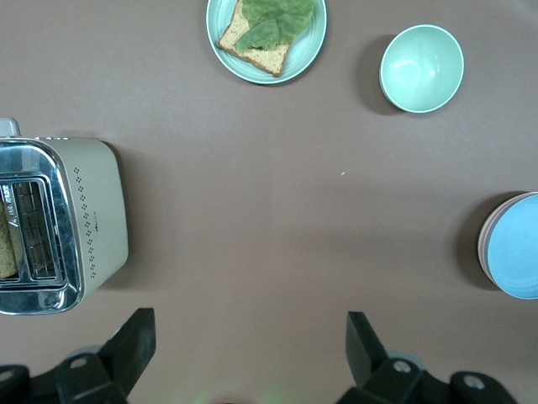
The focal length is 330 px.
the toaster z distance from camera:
44.1 centimetres
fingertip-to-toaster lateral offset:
27.3 centimetres to the left
